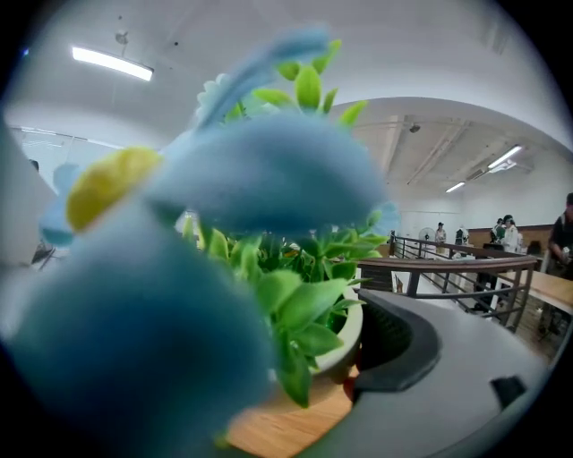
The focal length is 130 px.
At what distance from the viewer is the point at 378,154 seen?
3567 millimetres

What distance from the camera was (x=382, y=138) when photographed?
283.4 cm

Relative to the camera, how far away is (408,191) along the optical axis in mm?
4904

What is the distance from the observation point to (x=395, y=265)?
71.1cm
